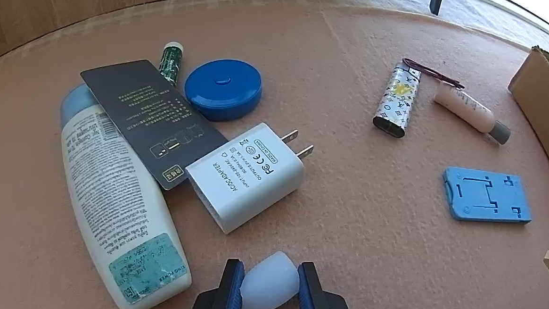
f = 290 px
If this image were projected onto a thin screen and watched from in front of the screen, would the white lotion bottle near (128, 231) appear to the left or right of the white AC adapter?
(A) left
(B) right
(A)
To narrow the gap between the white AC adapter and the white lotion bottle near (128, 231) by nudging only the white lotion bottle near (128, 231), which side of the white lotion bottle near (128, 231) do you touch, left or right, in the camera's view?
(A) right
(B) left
(B)
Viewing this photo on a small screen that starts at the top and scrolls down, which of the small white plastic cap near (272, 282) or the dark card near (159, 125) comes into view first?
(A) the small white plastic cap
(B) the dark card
(B)
